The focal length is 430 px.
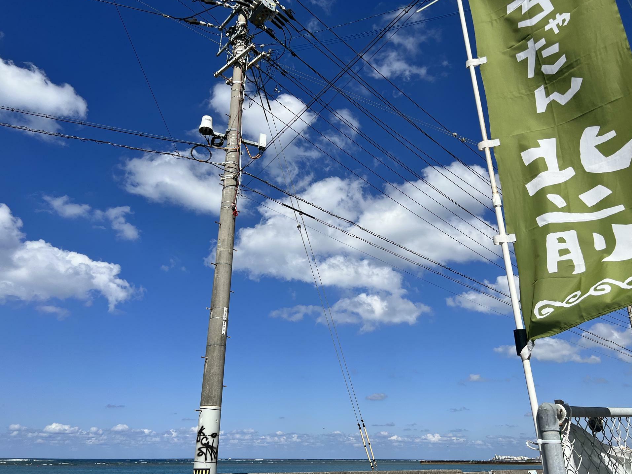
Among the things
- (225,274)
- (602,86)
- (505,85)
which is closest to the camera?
(602,86)

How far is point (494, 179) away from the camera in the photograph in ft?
12.9

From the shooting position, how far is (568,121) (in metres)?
3.41

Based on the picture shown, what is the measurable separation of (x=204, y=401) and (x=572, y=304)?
23.9ft

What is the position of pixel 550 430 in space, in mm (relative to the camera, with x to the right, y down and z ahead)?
(1237, 1024, 2292)

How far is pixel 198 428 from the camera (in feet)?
27.5

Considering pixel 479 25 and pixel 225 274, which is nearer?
pixel 479 25

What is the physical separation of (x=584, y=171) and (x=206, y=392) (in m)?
7.62

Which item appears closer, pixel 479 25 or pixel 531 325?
pixel 531 325

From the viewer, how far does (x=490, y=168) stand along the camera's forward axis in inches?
158

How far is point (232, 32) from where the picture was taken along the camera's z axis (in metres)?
12.3

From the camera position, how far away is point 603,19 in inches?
131

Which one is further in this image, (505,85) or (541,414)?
(505,85)

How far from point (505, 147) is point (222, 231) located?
7220 mm

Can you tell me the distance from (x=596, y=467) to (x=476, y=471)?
17.9 m

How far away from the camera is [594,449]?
275cm

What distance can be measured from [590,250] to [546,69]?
161 cm

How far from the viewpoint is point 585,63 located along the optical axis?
3.37 metres

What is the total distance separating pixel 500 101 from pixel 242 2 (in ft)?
34.1

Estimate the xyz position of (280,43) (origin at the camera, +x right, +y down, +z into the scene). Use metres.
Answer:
(-1.07, -5.81, 12.96)

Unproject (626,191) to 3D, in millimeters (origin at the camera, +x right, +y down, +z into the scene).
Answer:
(2181, -321, 3032)

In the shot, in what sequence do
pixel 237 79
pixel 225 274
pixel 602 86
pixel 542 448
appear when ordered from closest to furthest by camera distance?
pixel 542 448 < pixel 602 86 < pixel 225 274 < pixel 237 79

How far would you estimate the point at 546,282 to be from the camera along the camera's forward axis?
326 centimetres
